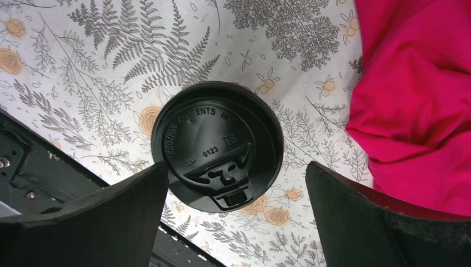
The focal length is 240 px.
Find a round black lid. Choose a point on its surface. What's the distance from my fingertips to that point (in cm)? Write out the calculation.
Where the fingertips would meet: at (236, 166), depth ≈ 14.9 cm
Round black lid: at (216, 139), depth ≈ 14.8 cm
Ahead = object depth − fingertip depth = 14.8 − 14.9 = -0.1 cm
Right of the fingertips ≈ -1.2 cm
Down from the fingertips ≈ -1.6 cm
Distance = √(ahead² + right² + down²) = √((-0.1)² + (-1.2)² + (-1.6)²) = 2.0 cm
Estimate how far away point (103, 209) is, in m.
0.079
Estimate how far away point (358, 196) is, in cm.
8.8
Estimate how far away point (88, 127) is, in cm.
28.6
